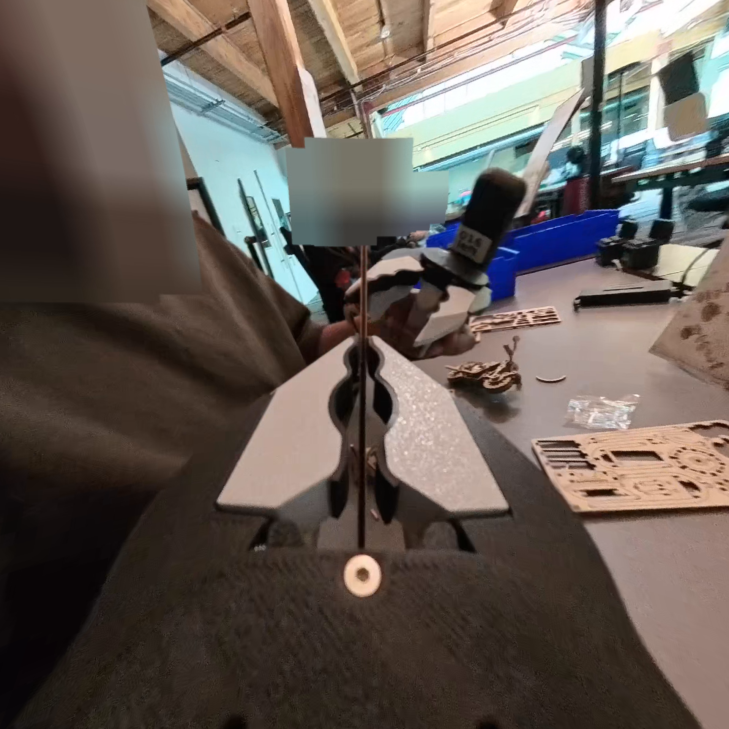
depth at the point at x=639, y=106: 4.437 m.
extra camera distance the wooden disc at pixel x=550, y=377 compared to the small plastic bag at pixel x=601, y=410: 0.087 m.
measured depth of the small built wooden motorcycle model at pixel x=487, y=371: 0.417 m.
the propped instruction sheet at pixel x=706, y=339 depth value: 0.337 m.
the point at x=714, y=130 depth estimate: 1.955 m.
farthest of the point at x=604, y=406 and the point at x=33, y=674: The point at x=604, y=406.
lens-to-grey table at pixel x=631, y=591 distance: 0.195 m.
